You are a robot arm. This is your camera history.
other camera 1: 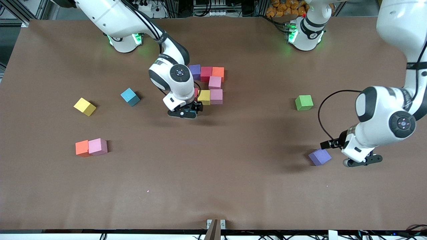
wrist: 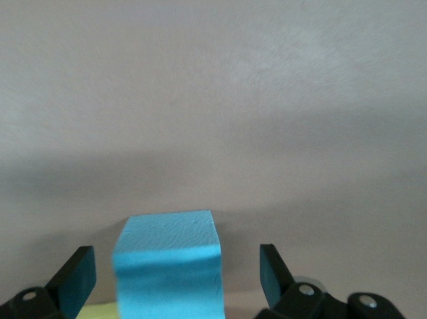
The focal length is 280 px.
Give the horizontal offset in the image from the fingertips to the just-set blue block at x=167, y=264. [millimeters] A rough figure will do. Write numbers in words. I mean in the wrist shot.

Five millimetres to the left

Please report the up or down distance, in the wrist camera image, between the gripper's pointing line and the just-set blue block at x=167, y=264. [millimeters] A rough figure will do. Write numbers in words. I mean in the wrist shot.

Three millimetres down

